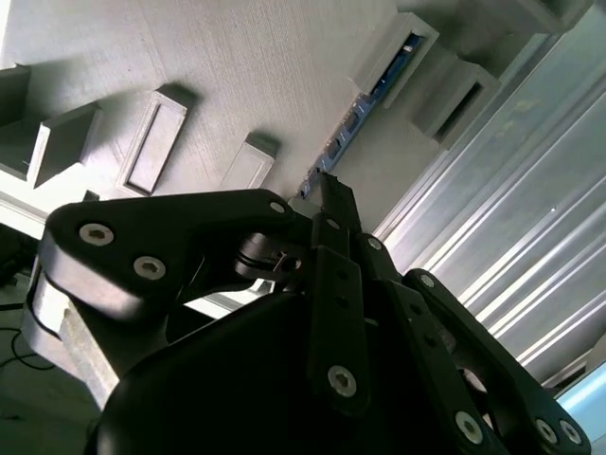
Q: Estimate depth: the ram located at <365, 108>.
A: About 16.6 centimetres from the camera.
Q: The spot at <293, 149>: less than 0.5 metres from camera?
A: yes
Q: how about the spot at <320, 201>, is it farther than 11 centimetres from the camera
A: yes
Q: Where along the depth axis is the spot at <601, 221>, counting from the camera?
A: I'd say 22.5 centimetres.
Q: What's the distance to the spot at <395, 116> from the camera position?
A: Depth: 18.9 centimetres.
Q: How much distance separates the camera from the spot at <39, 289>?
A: 7.6 centimetres from the camera.
